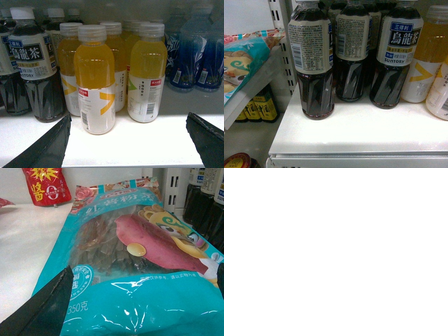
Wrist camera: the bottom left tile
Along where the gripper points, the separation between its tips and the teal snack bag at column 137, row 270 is 4.6 cm.
